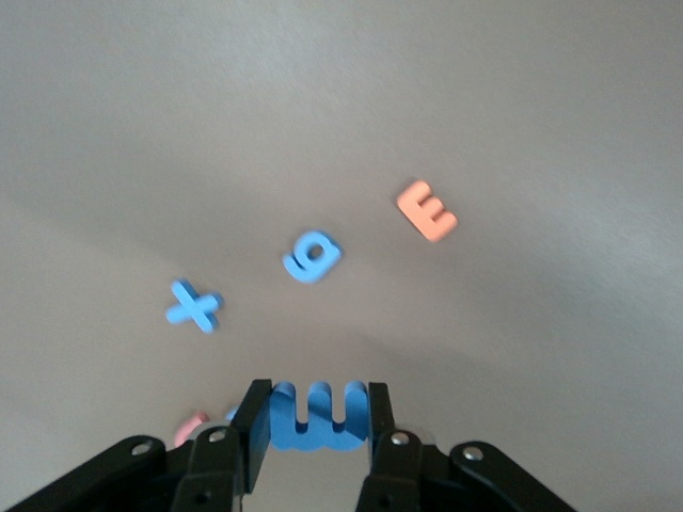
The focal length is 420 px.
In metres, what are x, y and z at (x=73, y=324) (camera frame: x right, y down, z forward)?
(-0.191, 0.045, 0.289)

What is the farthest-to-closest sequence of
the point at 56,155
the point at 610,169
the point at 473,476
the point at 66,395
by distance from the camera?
the point at 66,395 > the point at 56,155 > the point at 610,169 > the point at 473,476

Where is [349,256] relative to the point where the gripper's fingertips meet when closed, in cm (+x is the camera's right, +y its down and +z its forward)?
(1.3, -6.5, 9.2)

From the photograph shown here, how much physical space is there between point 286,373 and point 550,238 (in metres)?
0.189

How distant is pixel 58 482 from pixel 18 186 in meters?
0.244

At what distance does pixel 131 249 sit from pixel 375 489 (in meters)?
0.239

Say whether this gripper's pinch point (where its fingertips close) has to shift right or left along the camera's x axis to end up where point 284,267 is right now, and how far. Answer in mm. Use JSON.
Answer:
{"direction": "left", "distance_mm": 28}

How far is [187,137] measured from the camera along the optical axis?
0.810ft

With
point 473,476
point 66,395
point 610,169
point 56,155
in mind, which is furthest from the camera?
point 66,395

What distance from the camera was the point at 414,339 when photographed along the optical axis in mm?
267

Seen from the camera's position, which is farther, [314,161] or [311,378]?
[311,378]

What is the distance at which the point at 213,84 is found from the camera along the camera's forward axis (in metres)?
0.238

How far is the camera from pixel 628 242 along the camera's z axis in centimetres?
23.8

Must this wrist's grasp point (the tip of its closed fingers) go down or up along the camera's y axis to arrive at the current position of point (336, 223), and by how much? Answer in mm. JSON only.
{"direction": "up", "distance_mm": 85}

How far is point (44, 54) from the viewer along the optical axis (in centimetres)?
24.3

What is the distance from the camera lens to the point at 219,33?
230mm

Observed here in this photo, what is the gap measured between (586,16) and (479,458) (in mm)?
225

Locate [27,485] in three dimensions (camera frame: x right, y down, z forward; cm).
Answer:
(-25.6, 18.2, 33.2)

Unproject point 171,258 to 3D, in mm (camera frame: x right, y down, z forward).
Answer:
(-113, -1, 269)

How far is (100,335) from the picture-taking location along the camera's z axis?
28.9cm

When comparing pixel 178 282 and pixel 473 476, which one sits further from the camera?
pixel 178 282

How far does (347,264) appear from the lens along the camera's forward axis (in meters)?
0.258

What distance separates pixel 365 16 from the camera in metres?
0.221

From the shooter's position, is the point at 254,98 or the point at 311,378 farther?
the point at 311,378

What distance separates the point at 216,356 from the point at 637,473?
0.971ft

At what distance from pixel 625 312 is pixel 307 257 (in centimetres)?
19.6

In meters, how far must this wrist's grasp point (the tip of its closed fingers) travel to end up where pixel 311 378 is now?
0.119
